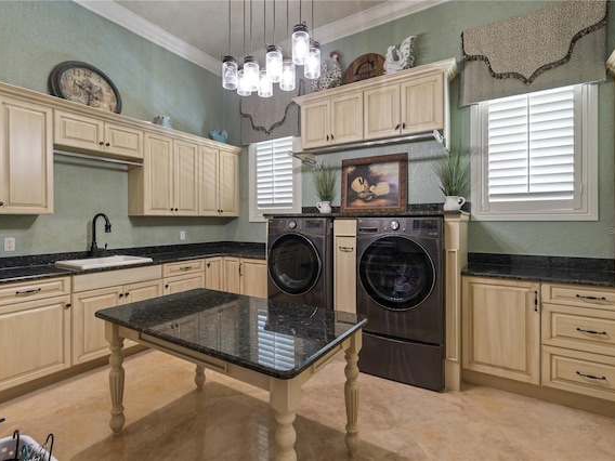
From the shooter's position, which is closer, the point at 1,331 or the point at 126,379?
the point at 1,331

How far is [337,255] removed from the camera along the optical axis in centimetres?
301

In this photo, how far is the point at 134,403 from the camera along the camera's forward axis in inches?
90.4

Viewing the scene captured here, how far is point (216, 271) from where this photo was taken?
3.83m

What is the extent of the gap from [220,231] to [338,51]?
2710 mm

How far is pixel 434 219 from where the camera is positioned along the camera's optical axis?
254cm

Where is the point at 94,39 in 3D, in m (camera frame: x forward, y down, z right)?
(3.27, -1.90, -2.11)

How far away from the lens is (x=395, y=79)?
118 inches

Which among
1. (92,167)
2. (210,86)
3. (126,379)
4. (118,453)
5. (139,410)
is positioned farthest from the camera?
(210,86)

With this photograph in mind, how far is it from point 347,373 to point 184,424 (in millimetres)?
1122

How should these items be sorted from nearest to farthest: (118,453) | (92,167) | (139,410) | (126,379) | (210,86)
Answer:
(118,453) → (139,410) → (126,379) → (92,167) → (210,86)

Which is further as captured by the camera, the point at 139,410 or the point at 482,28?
the point at 482,28

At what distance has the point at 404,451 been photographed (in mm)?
1867

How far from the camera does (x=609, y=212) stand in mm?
2590

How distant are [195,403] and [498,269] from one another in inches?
97.9

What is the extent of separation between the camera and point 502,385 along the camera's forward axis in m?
2.55

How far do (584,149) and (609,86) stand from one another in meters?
0.49

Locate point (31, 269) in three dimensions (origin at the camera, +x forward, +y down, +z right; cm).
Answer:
(265, 32, -222)

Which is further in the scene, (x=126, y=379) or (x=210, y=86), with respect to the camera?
(x=210, y=86)

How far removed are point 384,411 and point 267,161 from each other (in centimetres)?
313

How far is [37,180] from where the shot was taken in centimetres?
261

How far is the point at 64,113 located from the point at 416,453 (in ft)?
11.7

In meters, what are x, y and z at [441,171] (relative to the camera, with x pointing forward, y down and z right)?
(3.15, -0.55, 1.25)
